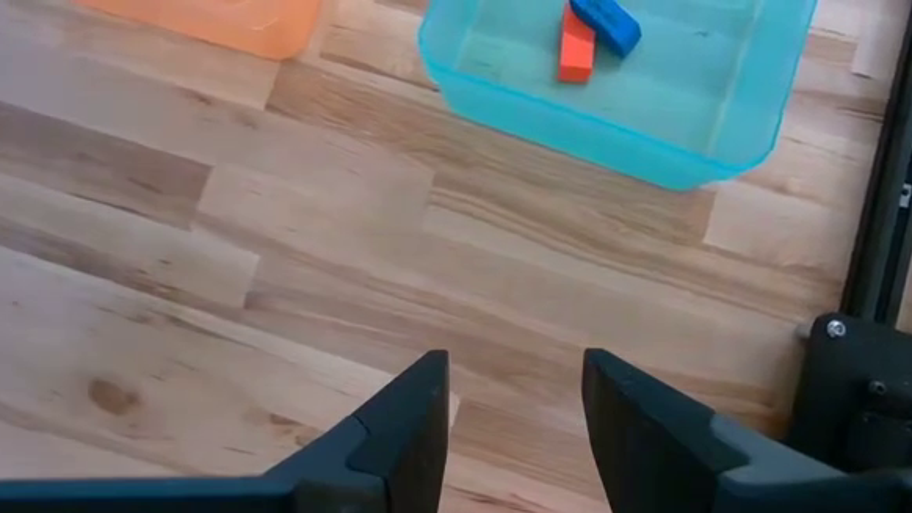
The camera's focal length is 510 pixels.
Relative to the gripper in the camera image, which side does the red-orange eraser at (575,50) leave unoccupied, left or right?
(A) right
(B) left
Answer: (B)
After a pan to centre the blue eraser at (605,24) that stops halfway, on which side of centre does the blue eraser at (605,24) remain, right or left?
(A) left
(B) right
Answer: (B)
